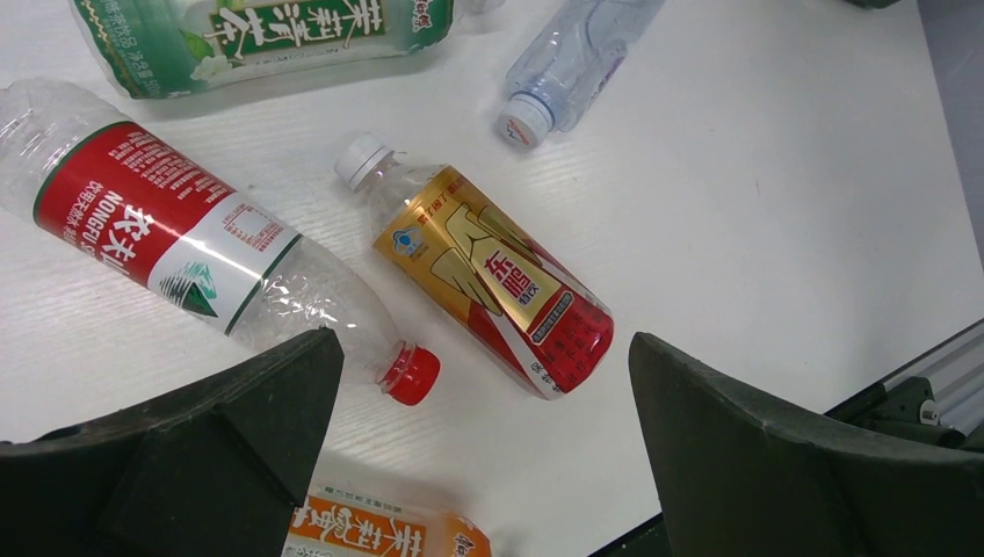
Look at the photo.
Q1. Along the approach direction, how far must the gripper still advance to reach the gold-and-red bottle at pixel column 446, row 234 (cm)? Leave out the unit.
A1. 10.3

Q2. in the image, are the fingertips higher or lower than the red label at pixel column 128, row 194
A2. lower

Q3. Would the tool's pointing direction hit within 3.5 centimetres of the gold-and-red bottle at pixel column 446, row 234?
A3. no

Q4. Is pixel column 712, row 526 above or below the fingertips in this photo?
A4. below

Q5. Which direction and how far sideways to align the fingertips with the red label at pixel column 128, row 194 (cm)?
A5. 15.3 to the left

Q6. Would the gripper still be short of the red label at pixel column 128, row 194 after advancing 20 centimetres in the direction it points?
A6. no

